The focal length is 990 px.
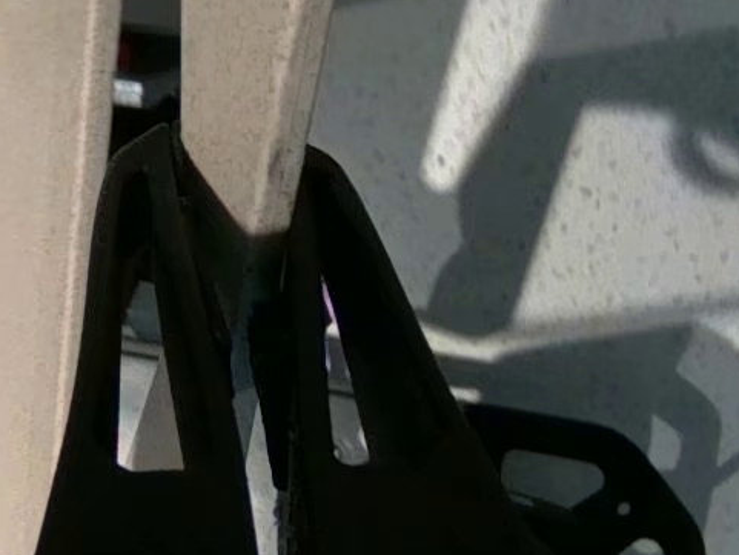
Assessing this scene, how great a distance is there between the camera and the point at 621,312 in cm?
38.8

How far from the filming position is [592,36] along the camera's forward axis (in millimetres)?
354

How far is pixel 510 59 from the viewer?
1.174 ft

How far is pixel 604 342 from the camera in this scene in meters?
0.393

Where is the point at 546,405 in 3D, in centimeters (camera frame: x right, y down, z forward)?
(6.3, 4.7, 40.4)

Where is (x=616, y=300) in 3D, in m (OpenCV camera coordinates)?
(0.085, 0.007, 0.387)

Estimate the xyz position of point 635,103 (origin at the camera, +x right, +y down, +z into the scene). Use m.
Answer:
(0.087, -0.060, 0.362)

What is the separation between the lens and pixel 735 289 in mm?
383

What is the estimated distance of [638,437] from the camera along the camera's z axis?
0.404 metres

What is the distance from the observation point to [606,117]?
36.4cm

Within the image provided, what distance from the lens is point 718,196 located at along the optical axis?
0.372 metres

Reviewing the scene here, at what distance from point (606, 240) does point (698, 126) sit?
0.160ft

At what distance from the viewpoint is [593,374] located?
1.305 feet

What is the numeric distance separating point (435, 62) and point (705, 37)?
0.086 meters
